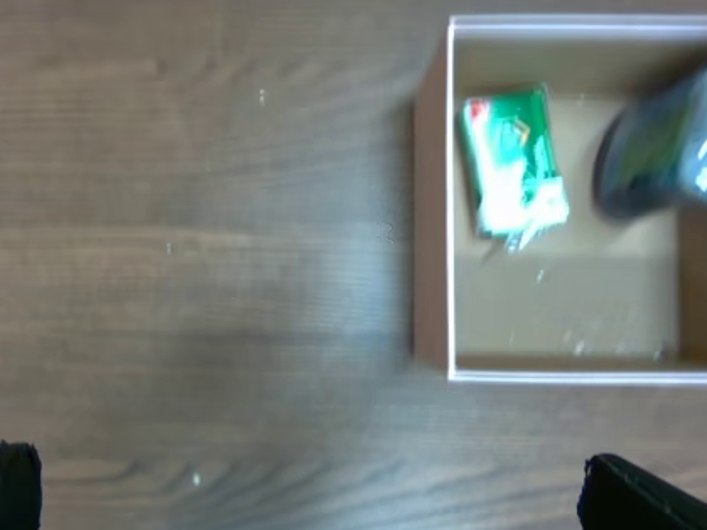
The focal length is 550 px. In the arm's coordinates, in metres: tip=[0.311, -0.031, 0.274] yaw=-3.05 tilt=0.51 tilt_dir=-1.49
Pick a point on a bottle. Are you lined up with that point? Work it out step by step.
Bottle: pixel (694, 142)
Going straight down, the gripper lands at: (312, 350)
Offset right in the image ≈ 0.196 m
Offset up in the image ≈ 0.116 m
Image right, in the arm's axes = (cos(yaw), sin(yaw)) = (cos(-3.05), sin(-3.05)) = (-0.996, -0.091)
Image up, in the arm's axes = (-sin(yaw), cos(yaw)) = (0.091, -0.996)
Move = offset right * image right + offset up * image up = 0.196 * (-0.996, -0.091) + 0.116 * (0.091, -0.996) = (-0.185, -0.133) m
Target = tip + move = (0.311, -0.031) + (-0.185, -0.133) = (0.126, -0.164) m
Length of the move = sqrt((-0.185)^2 + (-0.133)^2) = 0.228 m
Lined up (within 0.02 m)? 0.228 >= 0.02, so no
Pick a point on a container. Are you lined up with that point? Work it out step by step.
Container: pixel (663, 299)
Going straight down, the gripper lands at: (312, 350)
Offset right in the image ≈ 0.242 m
Offset up in the image ≈ 0.036 m
Image right, in the arm's axes = (cos(yaw), sin(yaw)) = (cos(-3.05), sin(-3.05)) = (-0.996, -0.091)
Image up, in the arm's axes = (-sin(yaw), cos(yaw)) = (0.091, -0.996)
Move = offset right * image right + offset up * image up = 0.242 * (-0.996, -0.091) + 0.036 * (0.091, -0.996) = (-0.238, -0.058) m
Target = tip + move = (0.311, -0.031) + (-0.238, -0.058) = (0.073, -0.089) m
Length of the move = sqrt((-0.238)^2 + (-0.058)^2) = 0.245 m
Lined up (within 0.02 m)? 0.245 >= 0.02, so no
